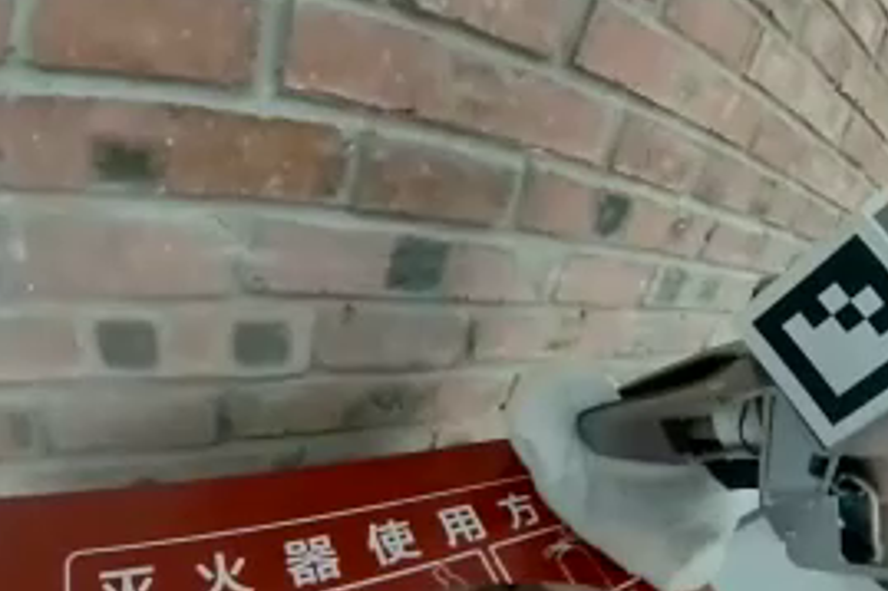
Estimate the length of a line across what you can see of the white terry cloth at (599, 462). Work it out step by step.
Real size ~ 15.2 cm
Opposite edges: (515, 394), (721, 560)
Apparent size = sqrt((721 - 515)**2 + (560 - 394)**2) = 265 px
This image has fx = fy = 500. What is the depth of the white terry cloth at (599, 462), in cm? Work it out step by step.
Depth = focal length * real size / apparent size = 500 * 15.2 / 265 = 28.7 cm
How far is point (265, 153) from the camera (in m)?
0.25
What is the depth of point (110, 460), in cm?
29.3
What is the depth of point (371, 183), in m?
0.29
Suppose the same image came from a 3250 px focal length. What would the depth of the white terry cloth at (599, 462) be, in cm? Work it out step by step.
Depth = focal length * real size / apparent size = 3250 * 15.2 / 265 = 186.4 cm
